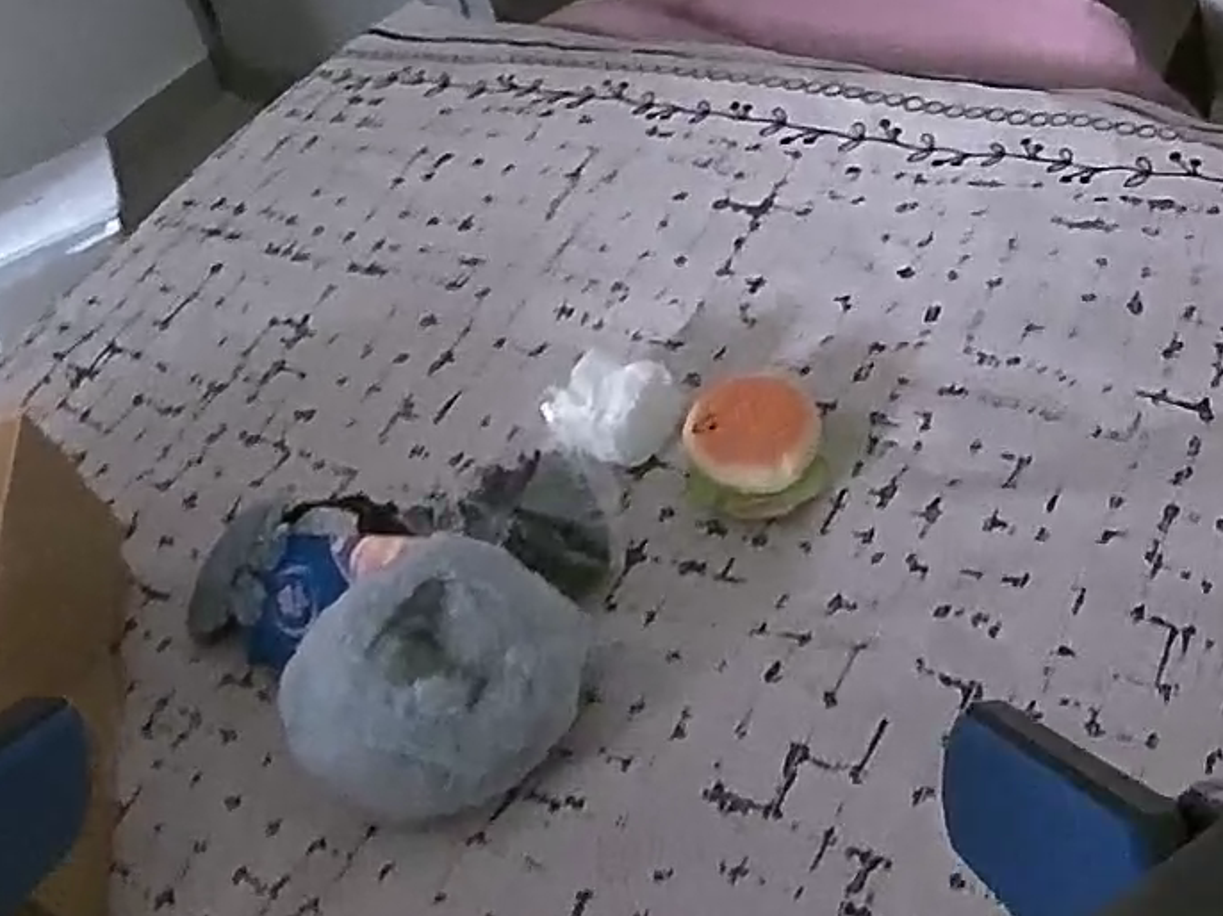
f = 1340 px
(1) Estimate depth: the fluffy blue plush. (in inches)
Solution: 15.2
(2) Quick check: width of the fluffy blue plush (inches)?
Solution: 3.1
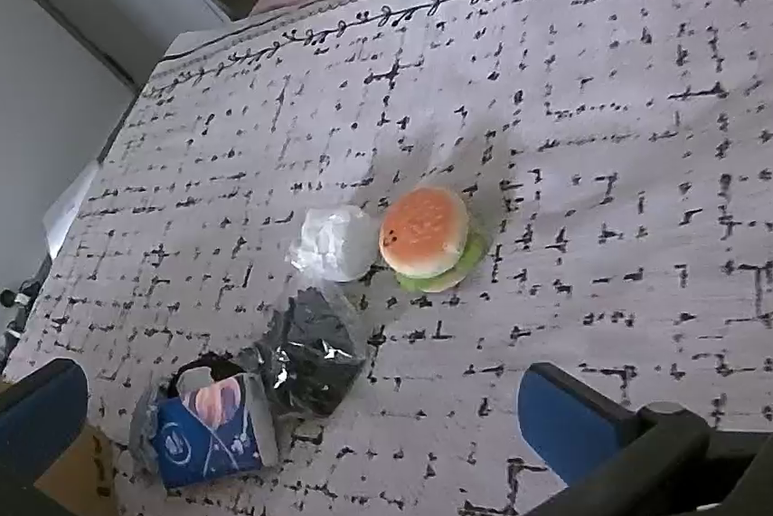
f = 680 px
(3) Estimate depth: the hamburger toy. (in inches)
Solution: 12.8
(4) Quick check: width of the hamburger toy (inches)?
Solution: 1.8
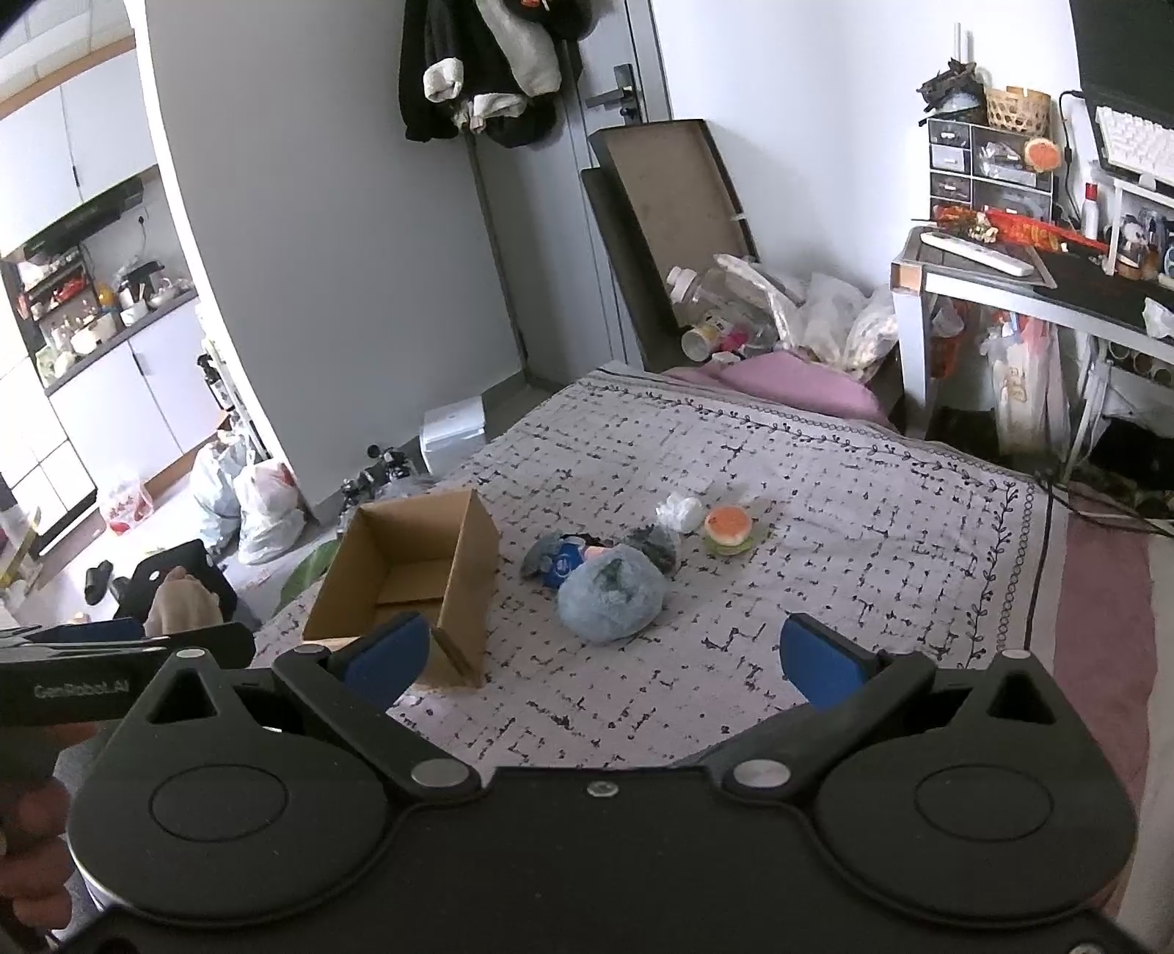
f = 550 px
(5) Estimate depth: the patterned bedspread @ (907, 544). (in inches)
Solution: 19.9
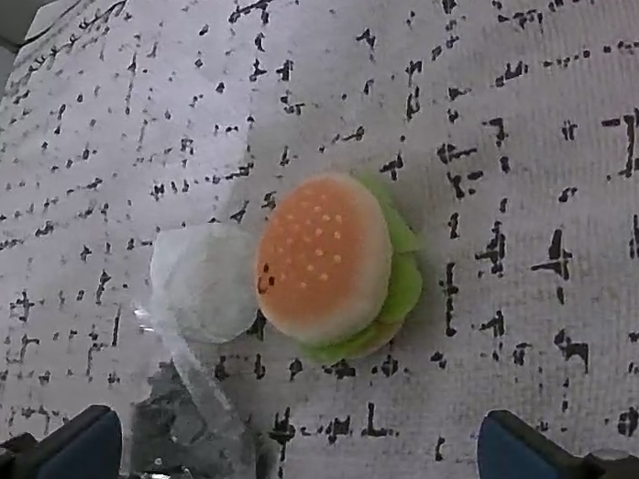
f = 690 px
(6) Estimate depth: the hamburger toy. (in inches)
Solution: 7.4
